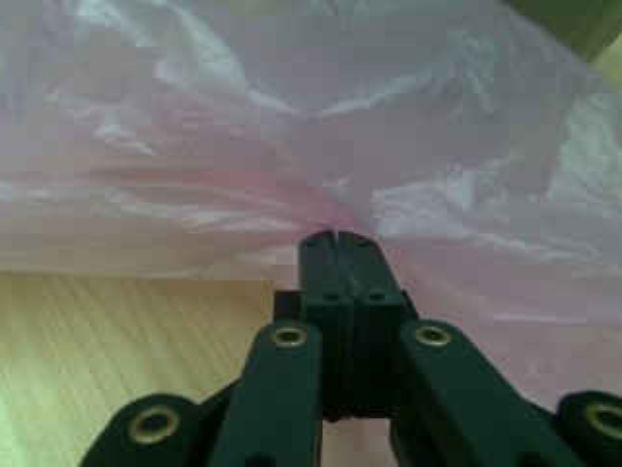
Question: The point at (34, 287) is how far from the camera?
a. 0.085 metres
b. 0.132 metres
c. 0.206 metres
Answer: b

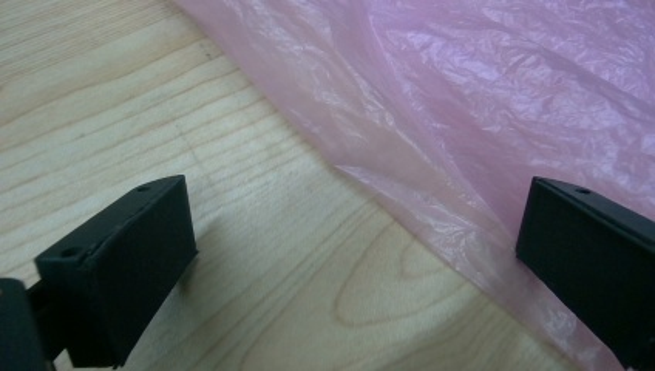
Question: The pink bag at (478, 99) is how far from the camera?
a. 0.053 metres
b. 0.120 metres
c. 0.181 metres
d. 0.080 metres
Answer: b

